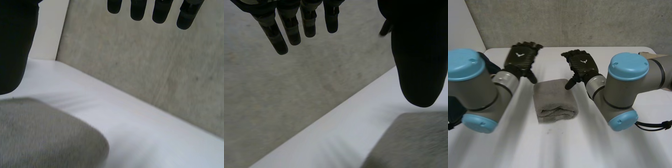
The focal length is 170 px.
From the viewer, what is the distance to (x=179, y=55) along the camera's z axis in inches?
22.82

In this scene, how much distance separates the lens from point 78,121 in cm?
32.5

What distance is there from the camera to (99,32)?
2.436 feet

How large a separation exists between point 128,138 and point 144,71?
0.347 meters

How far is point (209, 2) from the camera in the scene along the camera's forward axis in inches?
20.57

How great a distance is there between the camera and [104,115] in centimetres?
42.3

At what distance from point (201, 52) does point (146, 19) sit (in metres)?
0.233

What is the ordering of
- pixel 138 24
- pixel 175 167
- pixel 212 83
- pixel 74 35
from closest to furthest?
pixel 175 167
pixel 212 83
pixel 138 24
pixel 74 35

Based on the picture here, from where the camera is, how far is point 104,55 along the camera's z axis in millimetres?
736

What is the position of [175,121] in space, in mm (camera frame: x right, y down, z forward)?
(209, 124, 552)

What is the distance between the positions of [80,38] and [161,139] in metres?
0.603

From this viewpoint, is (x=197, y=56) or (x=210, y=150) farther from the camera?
(x=197, y=56)

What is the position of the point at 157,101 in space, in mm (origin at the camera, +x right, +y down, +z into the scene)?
(170, 66, 631)

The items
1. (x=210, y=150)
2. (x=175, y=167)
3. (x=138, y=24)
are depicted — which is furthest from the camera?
(x=138, y=24)

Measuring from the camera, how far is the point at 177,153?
36.0cm

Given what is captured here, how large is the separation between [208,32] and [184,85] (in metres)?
0.189

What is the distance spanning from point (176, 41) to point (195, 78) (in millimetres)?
143

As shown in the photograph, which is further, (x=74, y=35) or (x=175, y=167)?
(x=74, y=35)

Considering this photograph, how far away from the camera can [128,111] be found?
0.504 metres

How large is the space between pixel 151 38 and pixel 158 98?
0.748ft

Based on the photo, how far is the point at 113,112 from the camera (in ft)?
1.501

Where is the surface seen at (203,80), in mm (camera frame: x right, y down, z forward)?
(300, -11, 549)

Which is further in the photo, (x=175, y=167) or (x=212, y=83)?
(x=212, y=83)
